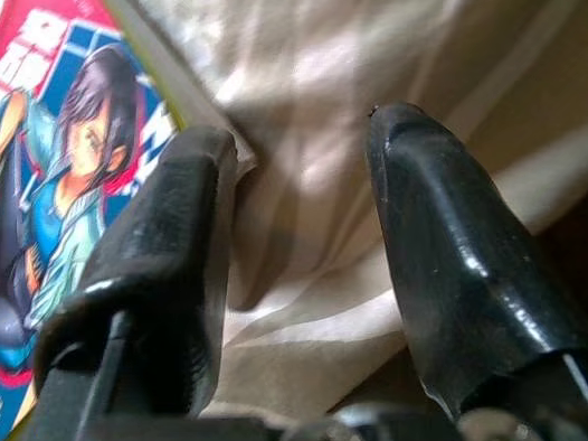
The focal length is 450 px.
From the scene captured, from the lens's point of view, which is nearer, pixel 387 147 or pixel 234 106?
pixel 387 147

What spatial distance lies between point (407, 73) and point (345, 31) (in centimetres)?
2.1

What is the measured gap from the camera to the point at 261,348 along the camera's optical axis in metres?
0.160

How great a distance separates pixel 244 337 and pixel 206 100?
8.2 cm

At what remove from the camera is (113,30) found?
0.517 ft

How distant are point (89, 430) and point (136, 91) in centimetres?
12.3

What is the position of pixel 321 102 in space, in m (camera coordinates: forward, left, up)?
(0.128, -0.008, 0.034)

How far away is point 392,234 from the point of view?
0.282 feet

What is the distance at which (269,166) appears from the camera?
0.140 meters

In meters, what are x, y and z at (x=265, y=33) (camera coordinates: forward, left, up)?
(0.126, 0.008, 0.054)

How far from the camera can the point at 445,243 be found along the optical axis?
0.061 meters

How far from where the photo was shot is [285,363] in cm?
16.0

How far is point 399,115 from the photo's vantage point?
9.5 centimetres

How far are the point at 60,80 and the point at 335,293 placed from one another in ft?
0.433

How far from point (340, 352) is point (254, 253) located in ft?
0.148

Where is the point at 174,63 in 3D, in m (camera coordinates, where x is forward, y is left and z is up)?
(0.144, 0.039, 0.051)

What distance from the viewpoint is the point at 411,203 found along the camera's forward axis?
0.070 metres

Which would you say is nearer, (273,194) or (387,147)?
(387,147)

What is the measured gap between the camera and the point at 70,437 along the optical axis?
0.059 metres

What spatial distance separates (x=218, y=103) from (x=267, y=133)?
1.9cm

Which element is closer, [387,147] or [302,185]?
[387,147]
